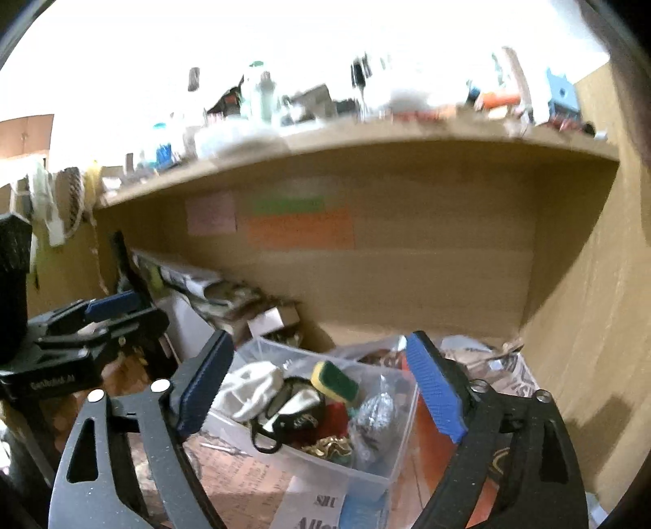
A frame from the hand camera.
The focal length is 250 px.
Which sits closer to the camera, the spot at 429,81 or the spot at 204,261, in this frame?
spot at 429,81
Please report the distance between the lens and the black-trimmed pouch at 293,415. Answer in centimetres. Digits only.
24.0
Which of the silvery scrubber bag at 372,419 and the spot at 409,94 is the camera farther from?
silvery scrubber bag at 372,419
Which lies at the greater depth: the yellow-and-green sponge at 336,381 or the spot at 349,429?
yellow-and-green sponge at 336,381
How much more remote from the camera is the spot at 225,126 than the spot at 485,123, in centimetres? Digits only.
4.9
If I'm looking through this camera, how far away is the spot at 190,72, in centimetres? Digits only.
23.6
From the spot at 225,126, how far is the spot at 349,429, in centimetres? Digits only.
32.2
